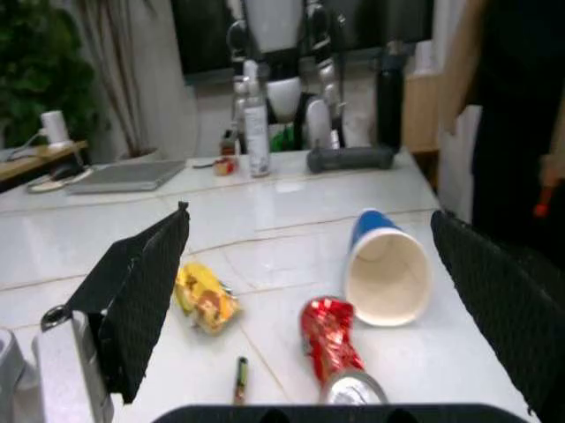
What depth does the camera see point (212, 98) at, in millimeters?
2625
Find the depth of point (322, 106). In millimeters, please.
1024
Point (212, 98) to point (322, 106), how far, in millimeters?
1843
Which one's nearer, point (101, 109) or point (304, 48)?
point (304, 48)
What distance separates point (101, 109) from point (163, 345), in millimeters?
3203
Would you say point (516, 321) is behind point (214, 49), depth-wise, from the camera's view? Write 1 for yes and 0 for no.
0
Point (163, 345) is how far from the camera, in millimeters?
308
